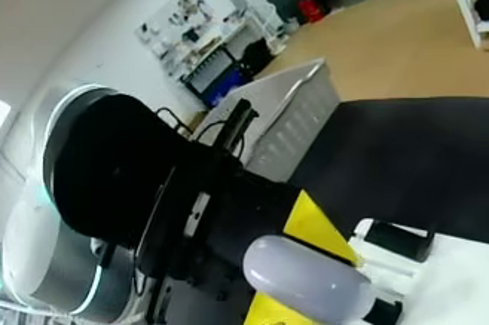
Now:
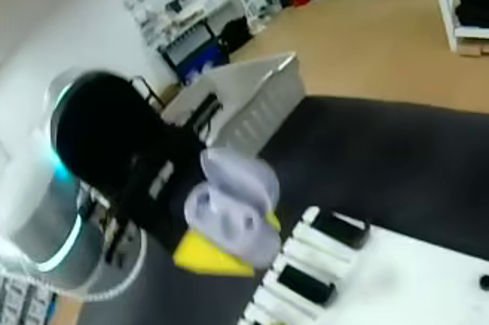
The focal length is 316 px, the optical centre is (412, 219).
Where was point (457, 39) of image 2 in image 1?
[480, 34]
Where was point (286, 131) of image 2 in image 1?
[323, 141]
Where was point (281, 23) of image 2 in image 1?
[300, 40]
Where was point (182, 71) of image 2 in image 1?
[207, 99]
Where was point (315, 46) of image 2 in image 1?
[339, 59]
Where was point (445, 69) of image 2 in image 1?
[472, 65]
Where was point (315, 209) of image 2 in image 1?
[369, 222]
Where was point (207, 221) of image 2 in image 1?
moved
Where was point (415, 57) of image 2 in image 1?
[441, 57]
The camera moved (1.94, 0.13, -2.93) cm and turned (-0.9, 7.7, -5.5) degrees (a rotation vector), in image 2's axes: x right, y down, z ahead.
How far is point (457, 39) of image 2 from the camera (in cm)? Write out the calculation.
Match in image 1: (480, 34)
Lens distortion: too large to triangulate
Depth: about 175.8 cm
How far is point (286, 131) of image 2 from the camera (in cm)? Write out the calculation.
Match in image 1: (323, 141)
Lens distortion: too large to triangulate
Depth: about 43.5 cm
